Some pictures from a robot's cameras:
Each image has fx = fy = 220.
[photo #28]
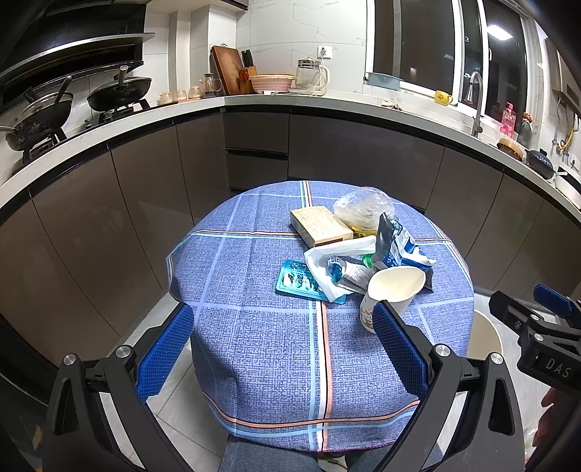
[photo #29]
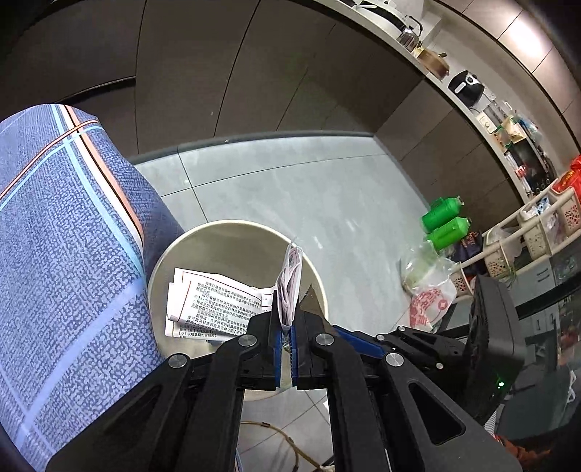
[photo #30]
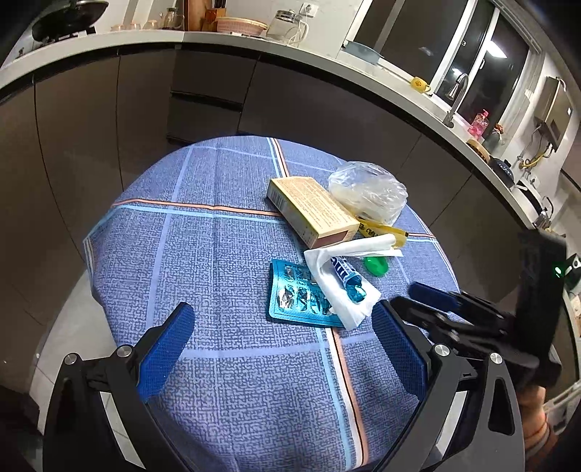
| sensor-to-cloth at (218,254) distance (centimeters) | 21.6 |
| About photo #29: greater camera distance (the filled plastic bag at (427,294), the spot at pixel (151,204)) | filled plastic bag at (427,294) |
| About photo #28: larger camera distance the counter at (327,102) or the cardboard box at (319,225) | counter |
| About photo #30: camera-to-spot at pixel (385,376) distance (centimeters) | 17.9 |
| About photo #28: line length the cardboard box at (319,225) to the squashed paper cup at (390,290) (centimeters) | 18.7 |
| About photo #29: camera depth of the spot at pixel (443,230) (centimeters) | 112.3 |
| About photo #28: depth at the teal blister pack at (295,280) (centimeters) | 31.2 |
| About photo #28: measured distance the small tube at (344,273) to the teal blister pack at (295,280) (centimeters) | 6.9 |
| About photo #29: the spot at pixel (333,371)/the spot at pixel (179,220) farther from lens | spot at pixel (179,220) |
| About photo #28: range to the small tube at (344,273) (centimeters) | 30.0 |
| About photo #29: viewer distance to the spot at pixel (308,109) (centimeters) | 99.6 |
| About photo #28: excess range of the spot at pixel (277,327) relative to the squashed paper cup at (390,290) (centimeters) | 4.0 |
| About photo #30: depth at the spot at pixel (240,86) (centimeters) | 68.3 |
